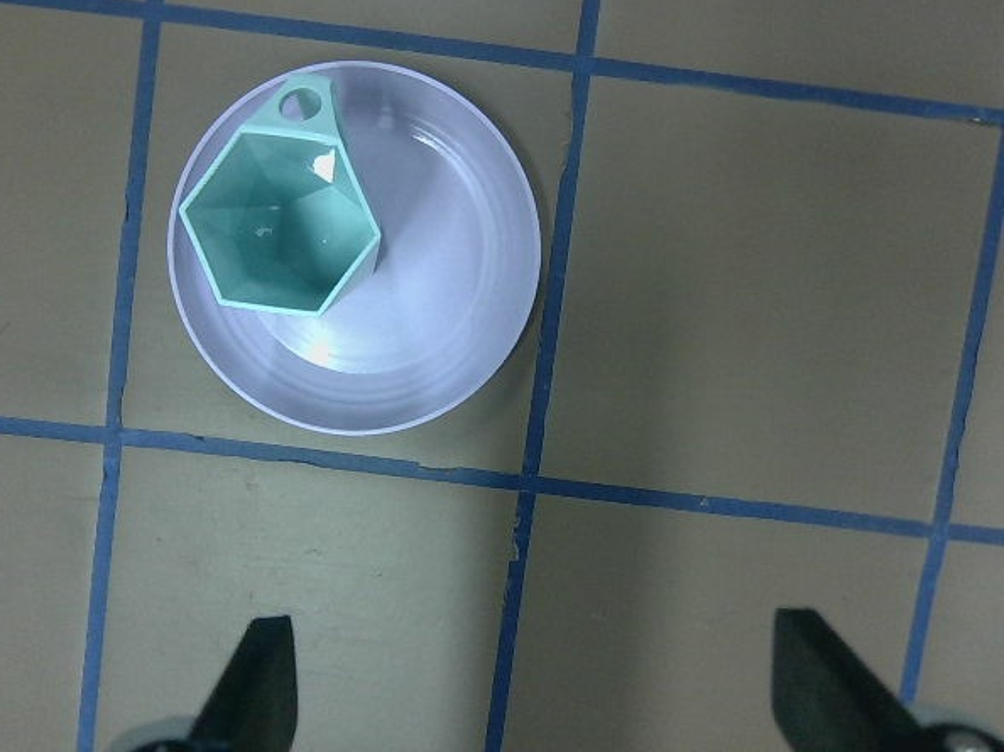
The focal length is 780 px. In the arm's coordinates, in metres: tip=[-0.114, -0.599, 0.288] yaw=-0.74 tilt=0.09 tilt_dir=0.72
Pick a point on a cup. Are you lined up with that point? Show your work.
Cup: pixel (279, 220)
Where the gripper would land: (489, 435)
Offset right in the image: about -0.115 m
Offset up in the image: about 0.126 m
Image right, in the arm's axes = (cos(yaw), sin(yaw)) = (cos(-0.74), sin(-0.74)) = (0.738, -0.674)
Image up, in the arm's axes = (-sin(yaw), cos(yaw)) = (0.674, 0.738)
Move = offset right * image right + offset up * image up = -0.115 * (0.738, -0.674) + 0.126 * (0.674, 0.738) = (0.000, 0.170) m
Goal = tip + move = (-0.114, -0.599) + (0.000, 0.170) = (-0.114, -0.429) m
Distance to move = sqrt(0.000^2 + 0.170^2) = 0.170 m
Lined up (within 0.02 m)? 0.170 >= 0.02, so no
